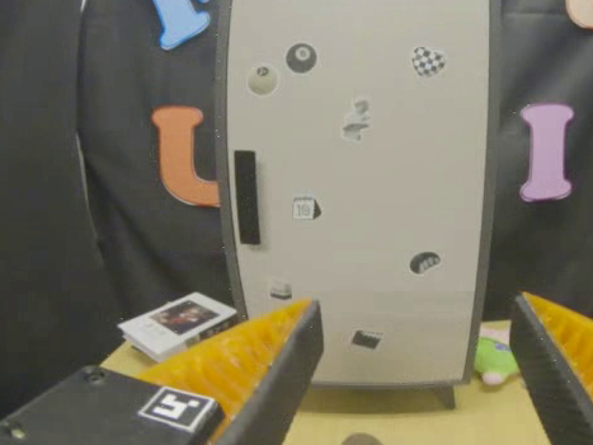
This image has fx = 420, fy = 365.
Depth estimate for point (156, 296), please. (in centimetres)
~131.7 centimetres
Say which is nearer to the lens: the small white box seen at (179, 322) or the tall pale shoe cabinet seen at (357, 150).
the tall pale shoe cabinet
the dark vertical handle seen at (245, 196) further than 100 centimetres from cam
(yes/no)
no
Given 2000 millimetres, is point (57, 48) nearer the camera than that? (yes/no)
yes
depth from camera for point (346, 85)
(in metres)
~0.502 metres
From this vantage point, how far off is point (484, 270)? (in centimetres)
~56.1 centimetres
